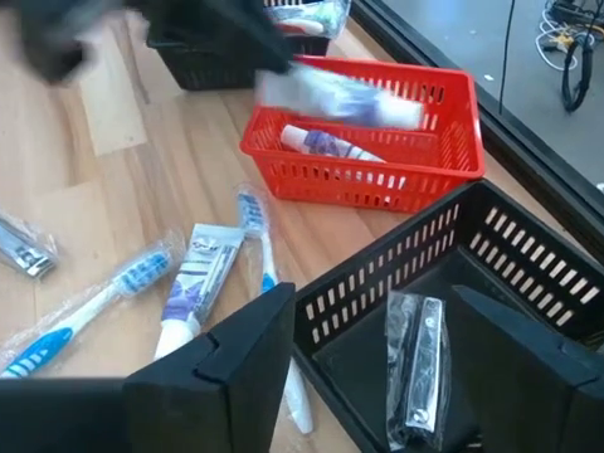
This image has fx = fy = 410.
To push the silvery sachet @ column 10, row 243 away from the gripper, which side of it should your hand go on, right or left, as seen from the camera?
Right.

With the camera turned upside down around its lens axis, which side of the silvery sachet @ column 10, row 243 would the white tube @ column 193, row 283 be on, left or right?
Left.

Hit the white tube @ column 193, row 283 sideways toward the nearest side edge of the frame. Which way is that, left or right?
Left.

